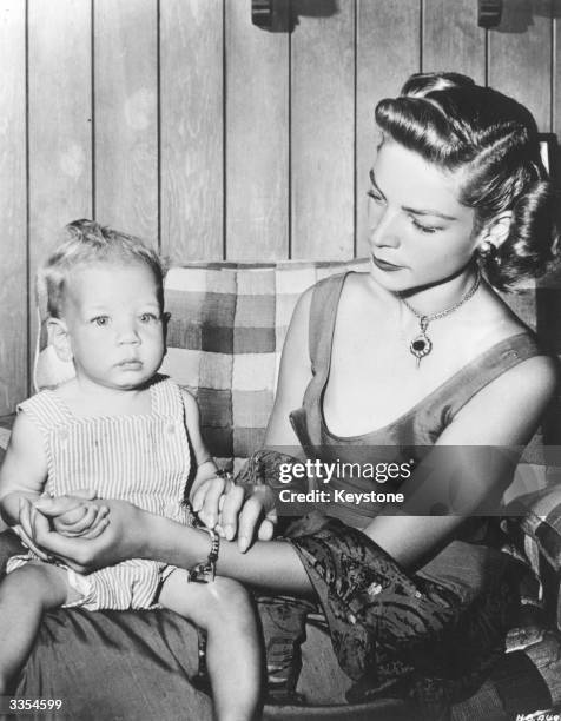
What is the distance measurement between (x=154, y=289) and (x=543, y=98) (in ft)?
2.07

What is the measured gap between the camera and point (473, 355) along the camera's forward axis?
903mm

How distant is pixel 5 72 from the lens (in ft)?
3.61

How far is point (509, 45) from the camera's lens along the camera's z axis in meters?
1.13

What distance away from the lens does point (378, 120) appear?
2.99 ft

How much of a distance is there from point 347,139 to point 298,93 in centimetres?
9

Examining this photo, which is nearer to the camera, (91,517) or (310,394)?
(91,517)

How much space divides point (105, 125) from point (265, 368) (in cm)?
41

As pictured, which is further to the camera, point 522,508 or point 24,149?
point 24,149

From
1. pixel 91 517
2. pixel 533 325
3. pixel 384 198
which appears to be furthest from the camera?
pixel 533 325

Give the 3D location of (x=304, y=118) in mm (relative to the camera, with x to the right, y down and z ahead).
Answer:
(35, -347, 1182)

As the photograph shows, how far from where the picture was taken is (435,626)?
0.79 m

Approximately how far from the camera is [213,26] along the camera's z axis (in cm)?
114

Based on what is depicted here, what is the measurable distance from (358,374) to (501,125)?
0.31 metres

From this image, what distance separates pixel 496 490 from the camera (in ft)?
2.96

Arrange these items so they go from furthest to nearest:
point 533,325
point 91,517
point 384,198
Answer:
point 533,325 → point 384,198 → point 91,517

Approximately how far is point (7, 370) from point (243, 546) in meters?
0.54

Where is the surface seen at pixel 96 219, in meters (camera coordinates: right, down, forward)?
(-0.26, -0.20, 1.18)

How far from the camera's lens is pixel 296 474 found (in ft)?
3.01

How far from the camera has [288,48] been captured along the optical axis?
3.80ft

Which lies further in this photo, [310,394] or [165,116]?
[165,116]

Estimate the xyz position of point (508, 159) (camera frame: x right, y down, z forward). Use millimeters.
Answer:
(240, -212, 869)

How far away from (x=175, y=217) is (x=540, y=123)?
53cm
